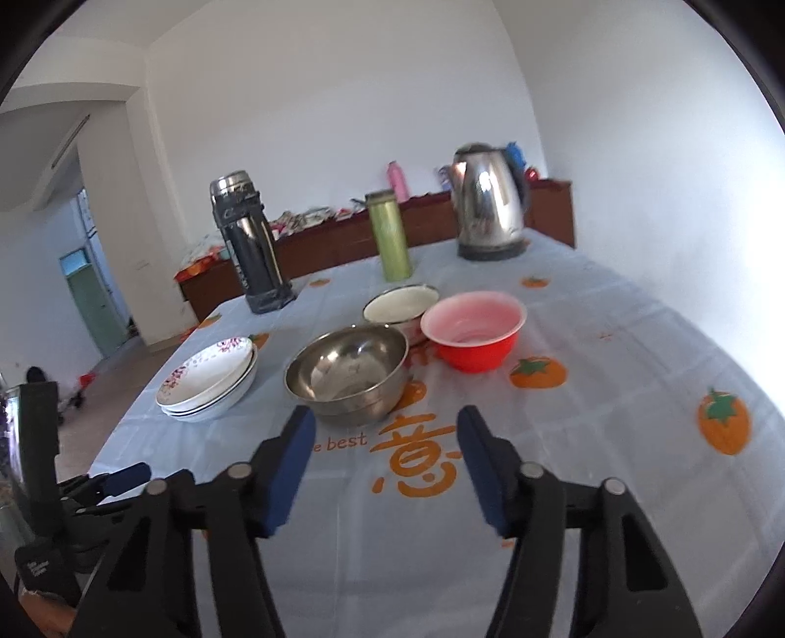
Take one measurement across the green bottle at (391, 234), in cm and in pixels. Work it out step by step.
Real span ≈ 6.0 cm
Edges: (374, 239), (404, 232)
Apparent span = √((404 − 374)² + (239 − 232)²) = 31 px
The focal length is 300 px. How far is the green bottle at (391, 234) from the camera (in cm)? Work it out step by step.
Distance = focal length × real span ÷ apparent span = 300 × 6.0 ÷ 31 = 58.1 cm
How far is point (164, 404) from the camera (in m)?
0.332
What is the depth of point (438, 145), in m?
2.185
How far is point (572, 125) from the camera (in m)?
1.527
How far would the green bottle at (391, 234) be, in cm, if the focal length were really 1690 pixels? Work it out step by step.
Distance = focal length × real span ÷ apparent span = 1690 × 6.0 ÷ 31 = 327.1 cm
